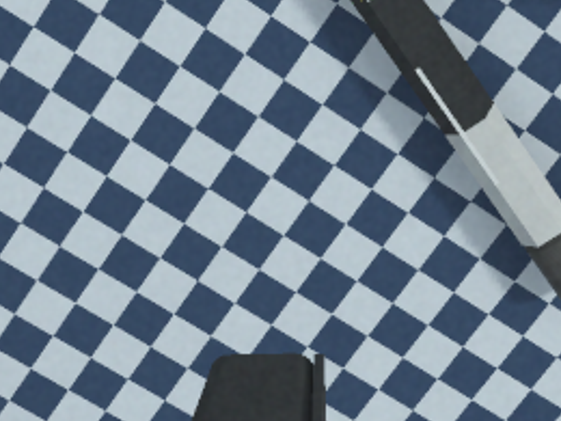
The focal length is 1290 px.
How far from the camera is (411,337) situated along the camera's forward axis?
9.56 inches

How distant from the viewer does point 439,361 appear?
9.62 inches

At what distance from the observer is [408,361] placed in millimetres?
245

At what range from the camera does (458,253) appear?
0.776 ft

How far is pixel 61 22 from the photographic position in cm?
22.2

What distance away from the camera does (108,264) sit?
238 millimetres

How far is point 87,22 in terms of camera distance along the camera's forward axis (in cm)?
22.2
